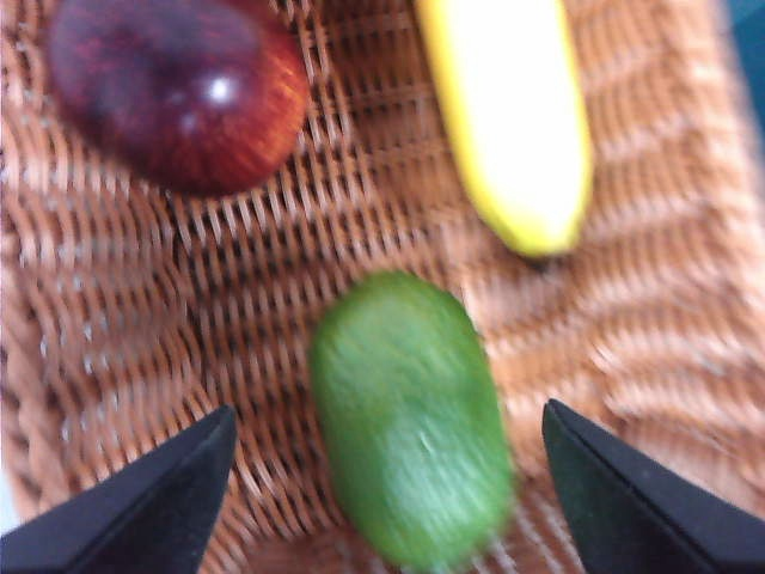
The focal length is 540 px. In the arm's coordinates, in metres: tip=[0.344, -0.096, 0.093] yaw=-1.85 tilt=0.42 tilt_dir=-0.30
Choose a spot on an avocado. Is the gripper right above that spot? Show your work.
Avocado: at (404, 394)
Spot straight below the gripper: (395, 409)
Error right in the picture ≈ 0.003 m
Error up in the picture ≈ 0.004 m
Picture right, in the arm's axes = (cos(yaw), sin(yaw)) = (cos(-1.85), sin(-1.85)) = (-0.276, -0.961)
Picture up, in the arm's axes = (-sin(yaw), cos(yaw)) = (0.961, -0.276)
Move = error right × picture right + error up × picture up = 0.003 × (-0.276, -0.961) + 0.004 × (0.961, -0.276) = (0.003, -0.004) m
New position = tip + move = (0.344, -0.096) + (0.003, -0.004) = (0.347, -0.100) m
Length of the move = √(0.003² + (-0.004)²) = 0.005 m
Lined up (within 0.02 m)? 0.005 < 0.02, so yes
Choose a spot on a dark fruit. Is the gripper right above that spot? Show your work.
Dark fruit: at (189, 89)
Spot straight below the gripper: (395, 409)
Error right in the picture ≈ -0.047 m
Error up in the picture ≈ 0.077 m
Picture right, in the arm's axes = (cos(yaw), sin(yaw)) = (cos(-1.85), sin(-1.85)) = (-0.276, -0.961)
Picture up, in the arm's axes = (-sin(yaw), cos(yaw)) = (0.961, -0.276)
Move = error right × picture right + error up × picture up = -0.047 × (-0.276, -0.961) + 0.077 × (0.961, -0.276) = (0.087, 0.024) m
New position = tip + move = (0.344, -0.096) + (0.087, 0.024) = (0.431, -0.072) m
Length of the move = √(0.087² + 0.024²) = 0.090 m
Lined up (within 0.02 m)? 0.090 ≥ 0.02, so no
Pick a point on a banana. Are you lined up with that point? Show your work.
Banana: at (500, 54)
Spot straight below the gripper: (395, 409)
Error right in the picture ≈ 0.030 m
Error up in the picture ≈ 0.094 m
Picture right, in the arm's axes = (cos(yaw), sin(yaw)) = (cos(-1.85), sin(-1.85)) = (-0.276, -0.961)
Picture up, in the arm's axes = (-sin(yaw), cos(yaw)) = (0.961, -0.276)
Move = error right × picture right + error up × picture up = 0.030 × (-0.276, -0.961) + 0.094 × (0.961, -0.276) = (0.082, -0.055) m
New position = tip + move = (0.344, -0.096) + (0.082, -0.055) = (0.426, -0.151) m
Length of the move = √(0.082² + (-0.055)²) = 0.099 m
Lined up (within 0.02 m)? 0.099 ≥ 0.02, so no
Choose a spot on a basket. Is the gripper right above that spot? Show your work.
Basket: at (158, 307)
Spot straight below the gripper: (395, 409)
Error right in the picture ≈ -0.074 m
Error up in the picture ≈ 0.027 m
Picture right, in the arm's axes = (cos(yaw), sin(yaw)) = (cos(-1.85), sin(-1.85)) = (-0.276, -0.961)
Picture up, in the arm's axes = (-sin(yaw), cos(yaw)) = (0.961, -0.276)
Move = error right × picture right + error up × picture up = -0.074 × (-0.276, -0.961) + 0.027 × (0.961, -0.276) = (0.046, 0.064) m
New position = tip + move = (0.344, -0.096) + (0.046, 0.064) = (0.390, -0.032) m
Length of the move = √(0.046² + 0.064²) = 0.079 m
Lined up (within 0.02 m)? 0.079 ≥ 0.02, so no
